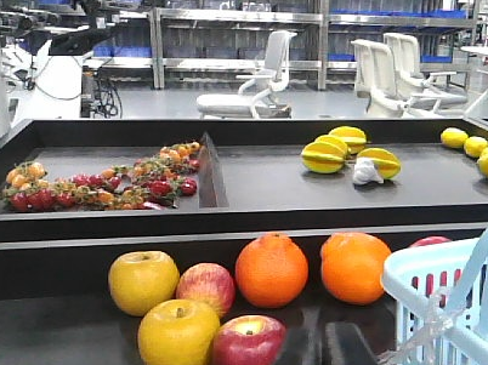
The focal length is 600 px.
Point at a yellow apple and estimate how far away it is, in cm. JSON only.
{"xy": [142, 277], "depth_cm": 70.7}
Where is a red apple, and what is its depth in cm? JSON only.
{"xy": [247, 343], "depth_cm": 56.6}
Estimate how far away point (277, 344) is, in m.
0.57
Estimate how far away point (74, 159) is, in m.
1.39
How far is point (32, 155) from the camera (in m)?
1.39
